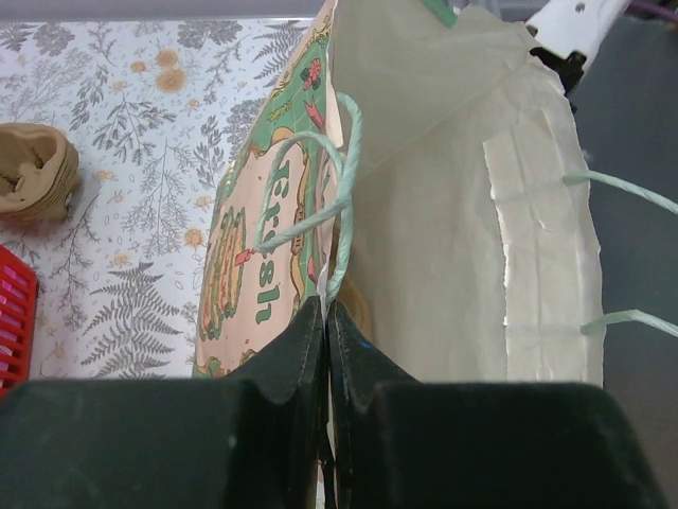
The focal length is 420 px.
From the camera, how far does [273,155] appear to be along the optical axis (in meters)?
0.202

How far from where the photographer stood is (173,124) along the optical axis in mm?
514

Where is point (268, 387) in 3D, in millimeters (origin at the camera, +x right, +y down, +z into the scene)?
(-11, 23, 72)

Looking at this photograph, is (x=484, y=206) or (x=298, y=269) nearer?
(x=298, y=269)

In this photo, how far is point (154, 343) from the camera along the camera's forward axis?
1.352 feet

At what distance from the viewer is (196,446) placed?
3.0cm

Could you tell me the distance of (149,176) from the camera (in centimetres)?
48.6

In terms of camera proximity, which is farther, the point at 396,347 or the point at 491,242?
the point at 396,347

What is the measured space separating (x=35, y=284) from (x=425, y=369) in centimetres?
40.0

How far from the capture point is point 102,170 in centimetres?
49.1

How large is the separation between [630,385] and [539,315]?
238 mm

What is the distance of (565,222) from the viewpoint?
0.752 feet

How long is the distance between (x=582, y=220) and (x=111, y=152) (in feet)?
1.642

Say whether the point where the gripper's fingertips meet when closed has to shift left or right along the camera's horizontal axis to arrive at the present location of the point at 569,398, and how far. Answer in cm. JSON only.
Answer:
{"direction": "right", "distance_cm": 2.0}

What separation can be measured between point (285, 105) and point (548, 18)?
0.270 m

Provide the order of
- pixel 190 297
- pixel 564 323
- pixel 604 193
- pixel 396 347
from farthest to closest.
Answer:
pixel 604 193, pixel 190 297, pixel 396 347, pixel 564 323

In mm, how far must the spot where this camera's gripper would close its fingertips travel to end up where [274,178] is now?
75

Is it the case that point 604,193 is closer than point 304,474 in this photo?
No

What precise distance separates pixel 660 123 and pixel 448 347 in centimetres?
44.8

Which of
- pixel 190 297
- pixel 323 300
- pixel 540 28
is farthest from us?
pixel 190 297

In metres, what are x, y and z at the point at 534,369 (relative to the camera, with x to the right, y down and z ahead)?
(0.116, 0.063, 0.235)

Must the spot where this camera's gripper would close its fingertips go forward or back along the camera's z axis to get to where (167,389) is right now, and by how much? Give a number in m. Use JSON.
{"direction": "back", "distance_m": 0.116}

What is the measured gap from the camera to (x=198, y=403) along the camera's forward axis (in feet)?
0.105

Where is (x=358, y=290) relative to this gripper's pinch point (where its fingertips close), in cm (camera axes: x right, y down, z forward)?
(2.3, 0.6, 16.9)

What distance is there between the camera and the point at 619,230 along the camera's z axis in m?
0.447

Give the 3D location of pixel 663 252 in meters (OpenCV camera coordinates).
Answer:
(0.353, -0.006, 0.435)

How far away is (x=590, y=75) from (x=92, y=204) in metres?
0.634
